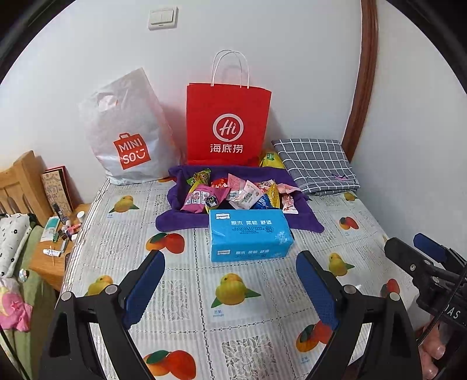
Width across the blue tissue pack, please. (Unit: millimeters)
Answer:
101
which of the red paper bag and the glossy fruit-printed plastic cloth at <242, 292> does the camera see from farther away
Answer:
red paper bag
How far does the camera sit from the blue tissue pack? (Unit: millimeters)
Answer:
316
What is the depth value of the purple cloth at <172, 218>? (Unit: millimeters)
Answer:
360
